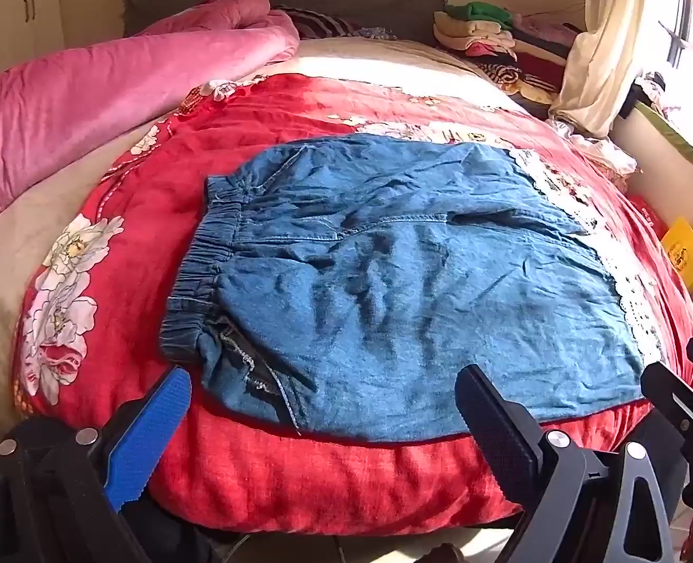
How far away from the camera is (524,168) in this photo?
0.45 metres

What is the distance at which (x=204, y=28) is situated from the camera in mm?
899

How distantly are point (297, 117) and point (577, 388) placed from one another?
1.615 feet

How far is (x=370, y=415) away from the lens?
0.18 metres

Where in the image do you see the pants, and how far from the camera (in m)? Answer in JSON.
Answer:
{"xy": [394, 280], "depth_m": 0.247}

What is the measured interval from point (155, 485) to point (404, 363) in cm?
19.1

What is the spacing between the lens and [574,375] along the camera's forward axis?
0.713 feet

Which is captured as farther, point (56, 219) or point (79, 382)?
point (56, 219)

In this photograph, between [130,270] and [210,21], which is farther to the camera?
[210,21]

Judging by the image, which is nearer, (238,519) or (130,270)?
(238,519)

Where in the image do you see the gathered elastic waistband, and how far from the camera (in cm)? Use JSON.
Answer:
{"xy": [203, 266], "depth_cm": 22.3}

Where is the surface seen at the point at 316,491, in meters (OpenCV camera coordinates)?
(-0.016, 0.131, 0.173)

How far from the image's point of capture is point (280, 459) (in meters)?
0.18

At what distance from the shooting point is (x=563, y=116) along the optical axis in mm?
1307

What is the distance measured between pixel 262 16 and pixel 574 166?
4.609 feet

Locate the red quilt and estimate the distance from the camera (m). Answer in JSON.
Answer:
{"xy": [321, 478], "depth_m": 0.175}

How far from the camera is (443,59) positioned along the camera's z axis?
3.839 feet

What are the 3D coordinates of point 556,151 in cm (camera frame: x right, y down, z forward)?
(45.0, -27.1, 54.7)

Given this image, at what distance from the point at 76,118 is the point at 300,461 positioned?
1.952ft

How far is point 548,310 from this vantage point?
0.834ft

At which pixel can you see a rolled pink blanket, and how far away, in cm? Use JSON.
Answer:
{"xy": [71, 117], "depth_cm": 34.4}
